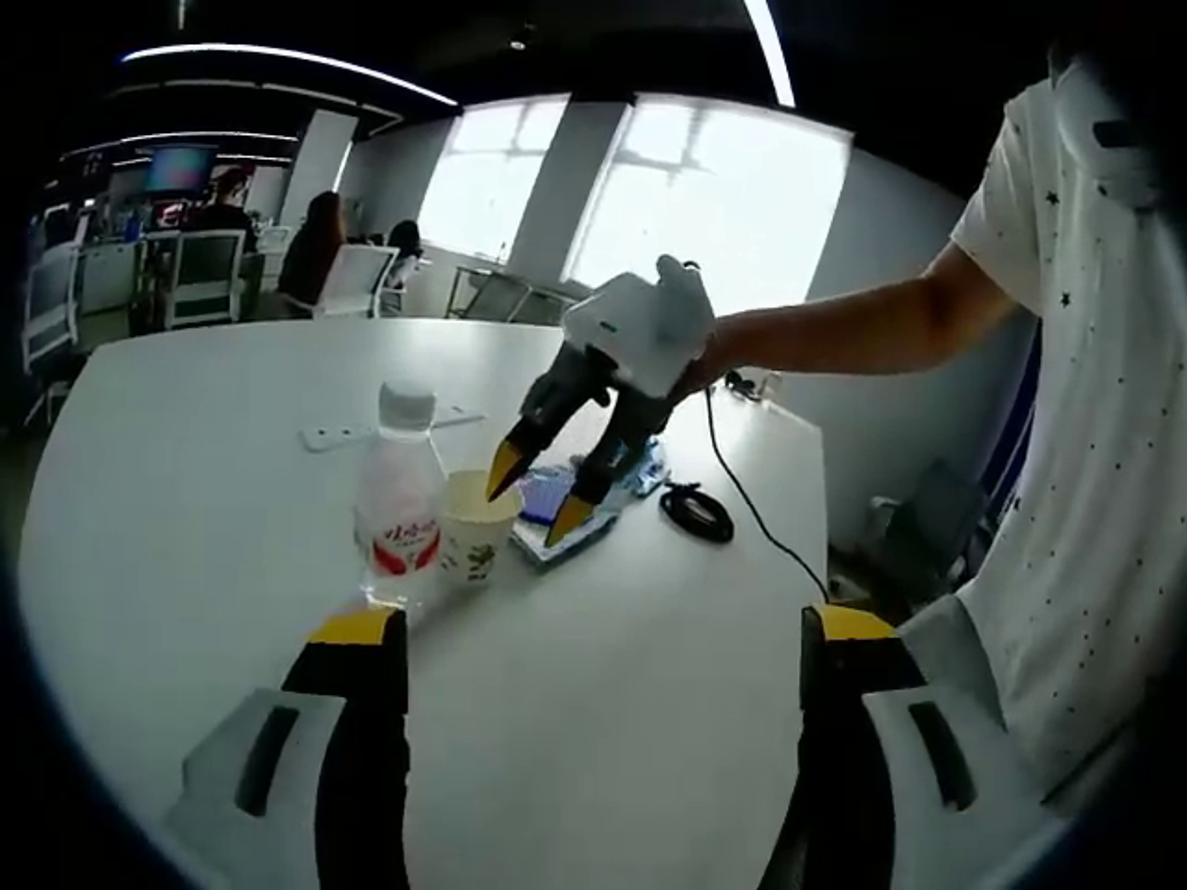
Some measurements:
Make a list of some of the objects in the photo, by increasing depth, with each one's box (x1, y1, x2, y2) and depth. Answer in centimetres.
clear plastic bottle: [354, 382, 445, 617], 19.2 cm
paper cup: [440, 471, 523, 586], 26.4 cm
white power strip: [299, 406, 486, 452], 37.9 cm
white office chair: [280, 245, 397, 319], 160.5 cm

